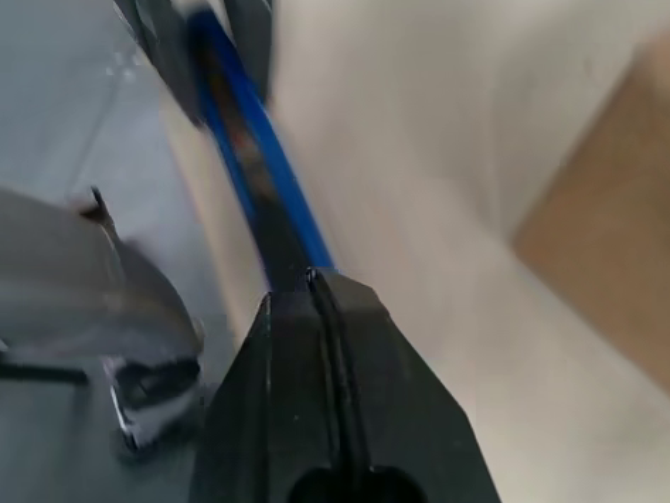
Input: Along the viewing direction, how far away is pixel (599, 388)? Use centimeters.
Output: 13.0
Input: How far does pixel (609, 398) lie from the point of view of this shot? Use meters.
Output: 0.129
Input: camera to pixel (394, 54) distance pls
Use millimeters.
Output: 170
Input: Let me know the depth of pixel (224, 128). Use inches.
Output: 5.4
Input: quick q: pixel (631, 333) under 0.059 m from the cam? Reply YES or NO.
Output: NO
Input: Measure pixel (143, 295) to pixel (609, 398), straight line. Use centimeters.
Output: 37.7
